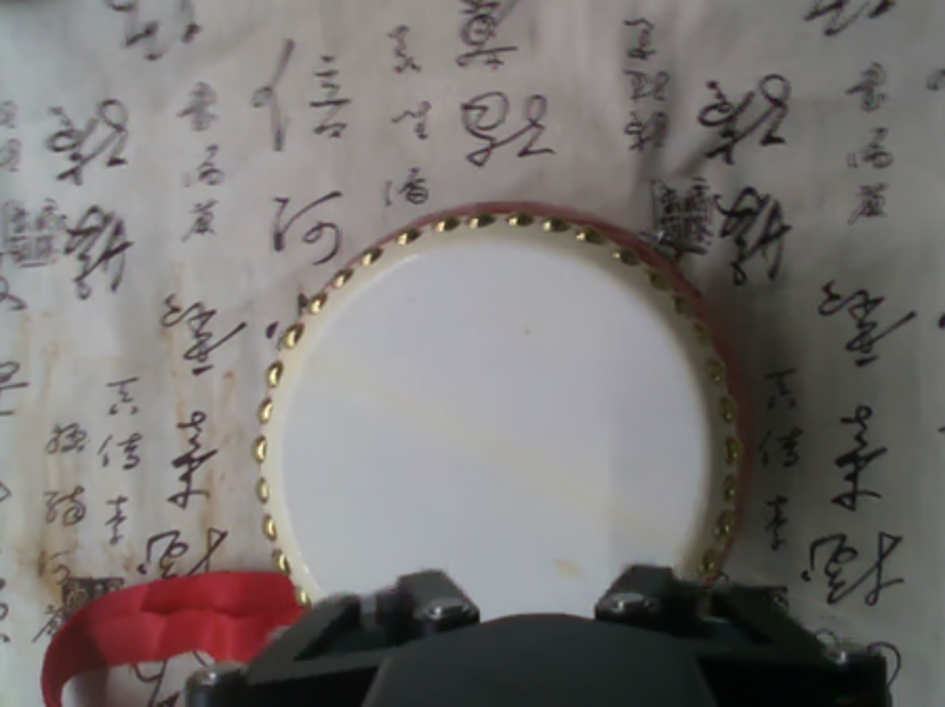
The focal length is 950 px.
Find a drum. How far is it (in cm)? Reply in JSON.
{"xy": [497, 445], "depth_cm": 31.0}
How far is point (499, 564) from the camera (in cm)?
31.0
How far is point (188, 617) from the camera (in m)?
0.424
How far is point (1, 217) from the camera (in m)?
0.449
